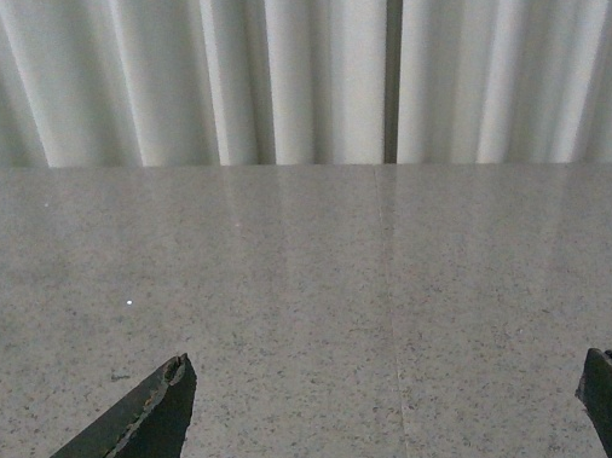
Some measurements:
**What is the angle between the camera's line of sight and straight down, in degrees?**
63

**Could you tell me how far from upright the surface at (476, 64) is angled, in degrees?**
3

